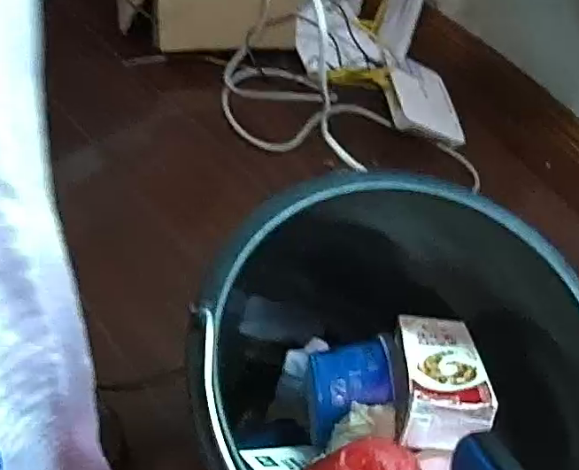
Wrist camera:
In the real scene, point x=122, y=34 and point x=282, y=93 are separated by 0.262 m, point to point.
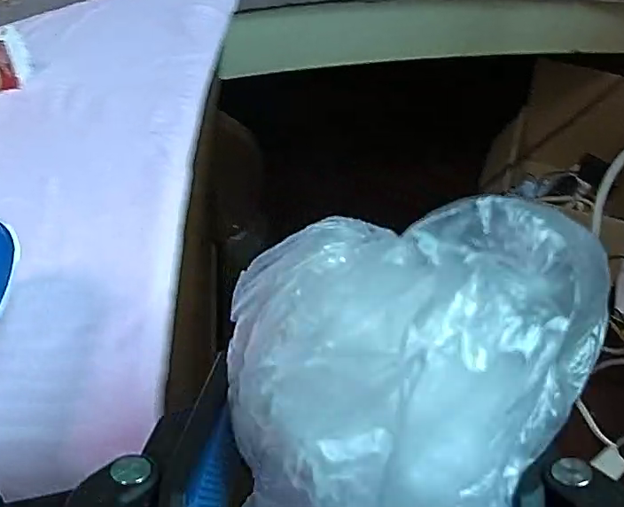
In the real scene, point x=22, y=331 and point x=315, y=374 are separated by 0.200 m, point to point.
